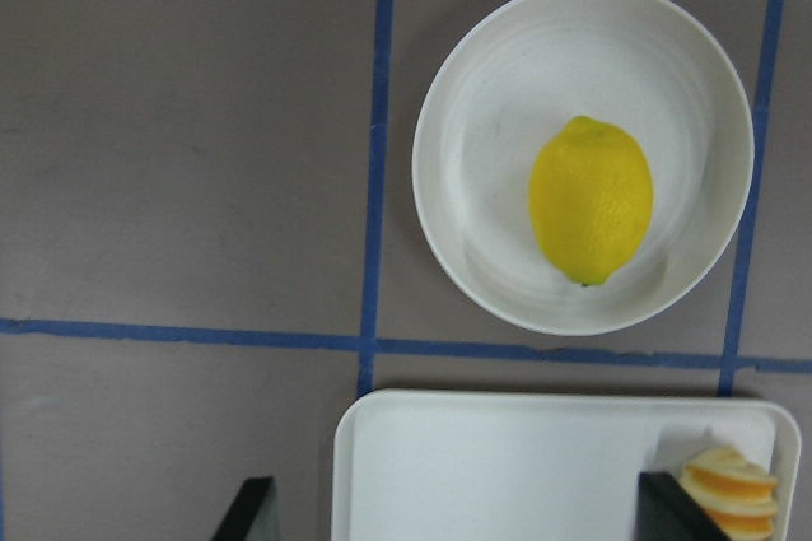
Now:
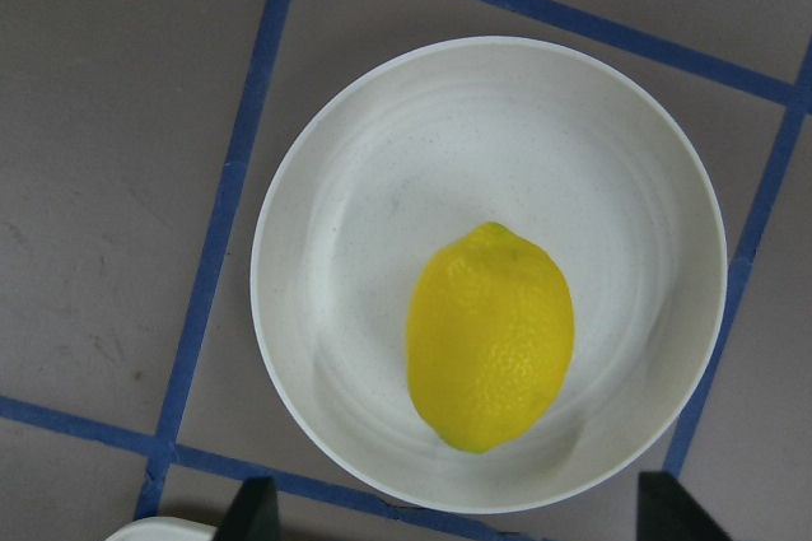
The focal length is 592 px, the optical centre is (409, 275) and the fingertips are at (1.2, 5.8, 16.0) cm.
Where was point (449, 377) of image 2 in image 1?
[574, 226]
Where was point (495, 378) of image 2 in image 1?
[606, 218]
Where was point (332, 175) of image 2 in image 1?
[450, 116]
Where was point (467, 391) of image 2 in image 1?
[588, 231]
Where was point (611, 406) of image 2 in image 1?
[685, 238]
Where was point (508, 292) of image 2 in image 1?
[603, 157]
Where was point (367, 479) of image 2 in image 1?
[522, 323]
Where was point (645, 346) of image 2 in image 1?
[701, 188]
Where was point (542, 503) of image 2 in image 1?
[651, 314]
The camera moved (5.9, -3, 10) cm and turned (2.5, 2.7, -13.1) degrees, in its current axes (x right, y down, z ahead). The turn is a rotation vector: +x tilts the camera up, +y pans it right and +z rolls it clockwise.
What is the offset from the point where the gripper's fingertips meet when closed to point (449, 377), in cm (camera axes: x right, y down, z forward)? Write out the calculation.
In image 1: (574, 226)
Lens distortion: small
Without the rotation = (574, 226) rotated by (-2.5, -2.7, 13.1) degrees = (548, 287)
Disparity in x = 548 - 449 = 99 px
Pixels from centre = 548 - 409 = 139 px
Depth = (focal length · move right - pixels from centre · move ahead) / disparity = (592 · 5.9 - 139 · 10) / 99 = (3492.8 - 1390) / 99 = 2102.8 / 99 = 21.2 cm
Right of the camera = (x - centre x) · depth / focal length = (449 - 409) · 21.2 / 592 = 1.4 cm
Down from the camera = (y - centre y) · depth / focal length = (377 - 275) · 21.2 / 592 = 3.7 cm
Offset = (right, down, depth) - fingertips = (1.4, 3.7, 21.2) - (1.2, 5.8, 16.0) = (0.2, -2.1, 5.2) cm
Between the fingers? no
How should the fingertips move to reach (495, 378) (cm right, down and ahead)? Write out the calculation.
In image 1: (606, 218)
Lens distortion: small
Without the rotation = (606, 218) rotated by (-2.5, -2.7, 13.1) degrees = (580, 287)
Disparity in y = 287 - 378 = -91 px
Pixels from centre = 287 - 275 = 12 px
Depth = (focal length · move down - pixels from centre · move ahead) / disparity = (592 · (-3) - 12 · 10) / (-91) = (-1776 - 120) / (-91) = -1896 / (-91) = 20.8 cm
Right of the camera = (x - centre x) · depth / focal length = (495 - 409) · 20.8 / 592 = 3.0 cm
Down from the camera = (y - centre y) · depth / focal length = (378 - 275) · 20.8 / 592 = 3.6 cm
Offset = (right, down, depth) - fingertips = (3.0, 3.6, 20.8) - (1.2, 5.8, 16.0) = (1.8, -2.2, 4.8) cm
Between the fingers? no
